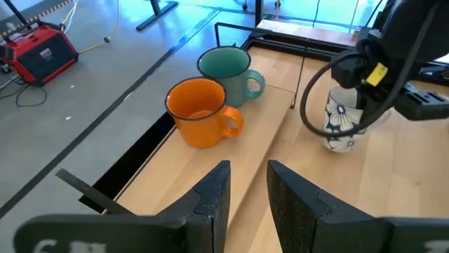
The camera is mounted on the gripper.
If this image were rotated 180 degrees, which side of the gripper would the small orange mug at x=195, y=99 be on, right or left?

right

Moving your eyes downward from the top of the picture, which do you hit first: the teal mug at x=223, y=63 or the handle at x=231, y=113?

the teal mug

